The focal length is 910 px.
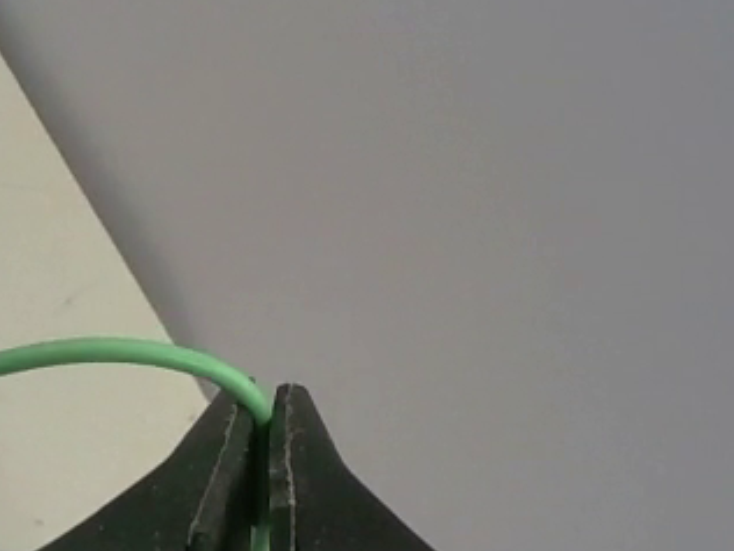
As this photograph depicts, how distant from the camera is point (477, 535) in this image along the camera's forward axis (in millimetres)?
647

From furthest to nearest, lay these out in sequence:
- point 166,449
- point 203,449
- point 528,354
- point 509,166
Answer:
point 166,449, point 528,354, point 509,166, point 203,449

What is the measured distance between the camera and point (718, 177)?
0.48 metres

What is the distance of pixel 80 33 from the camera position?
672 mm

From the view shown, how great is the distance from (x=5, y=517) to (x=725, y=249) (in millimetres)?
466

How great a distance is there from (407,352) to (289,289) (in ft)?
0.33

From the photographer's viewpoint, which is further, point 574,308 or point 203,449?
point 574,308

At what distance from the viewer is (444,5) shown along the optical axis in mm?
521

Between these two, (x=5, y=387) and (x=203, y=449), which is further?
(x=5, y=387)

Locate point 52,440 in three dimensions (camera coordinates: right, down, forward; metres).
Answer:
(-0.221, 0.116, 0.619)

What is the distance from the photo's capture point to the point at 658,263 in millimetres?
512

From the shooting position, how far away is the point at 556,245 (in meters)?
0.54

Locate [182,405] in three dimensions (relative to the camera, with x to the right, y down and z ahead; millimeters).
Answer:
(-144, 101, 696)

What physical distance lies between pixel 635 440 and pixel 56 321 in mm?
409

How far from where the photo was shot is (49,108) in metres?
0.72

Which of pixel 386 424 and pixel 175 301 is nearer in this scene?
pixel 386 424

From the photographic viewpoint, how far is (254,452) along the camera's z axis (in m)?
0.12

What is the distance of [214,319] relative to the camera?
2.315ft

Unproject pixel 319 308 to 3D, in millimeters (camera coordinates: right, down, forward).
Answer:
(-35, 23, 647)

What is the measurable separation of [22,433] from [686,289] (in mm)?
433

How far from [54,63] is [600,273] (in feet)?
1.45

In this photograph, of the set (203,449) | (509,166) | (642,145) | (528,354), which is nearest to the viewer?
(203,449)

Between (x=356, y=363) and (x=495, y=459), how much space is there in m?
0.12
